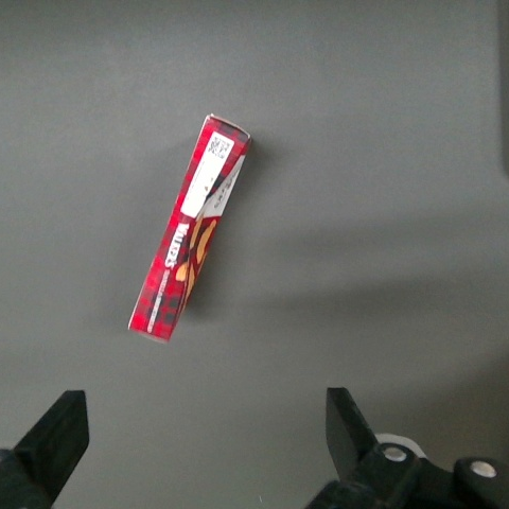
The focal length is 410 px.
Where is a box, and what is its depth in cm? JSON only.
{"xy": [192, 242], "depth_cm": 39.1}
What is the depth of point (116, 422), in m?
0.54
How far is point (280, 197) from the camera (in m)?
0.46
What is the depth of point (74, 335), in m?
0.51
